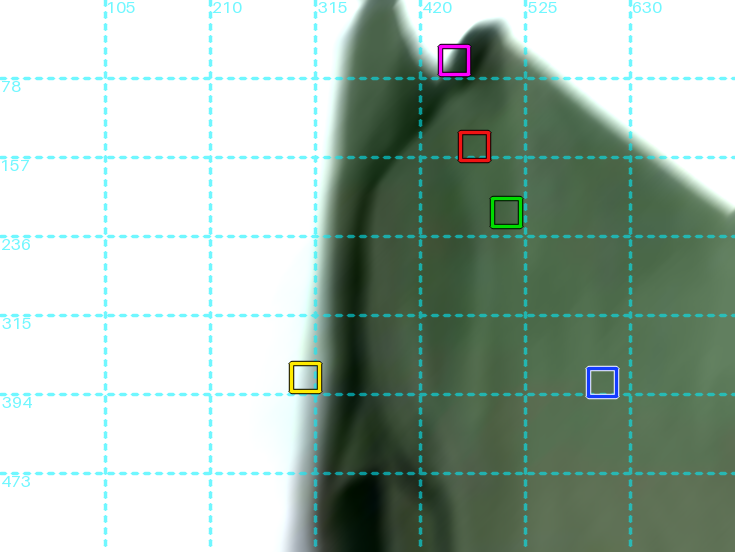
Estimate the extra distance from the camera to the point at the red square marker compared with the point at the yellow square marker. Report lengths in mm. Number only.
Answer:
72
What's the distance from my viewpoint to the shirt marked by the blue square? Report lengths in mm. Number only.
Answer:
309
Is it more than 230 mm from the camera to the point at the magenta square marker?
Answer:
Yes.
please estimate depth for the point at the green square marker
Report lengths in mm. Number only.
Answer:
314
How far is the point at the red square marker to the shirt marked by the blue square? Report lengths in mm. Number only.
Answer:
83
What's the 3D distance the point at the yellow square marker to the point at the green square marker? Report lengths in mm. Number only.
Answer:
108
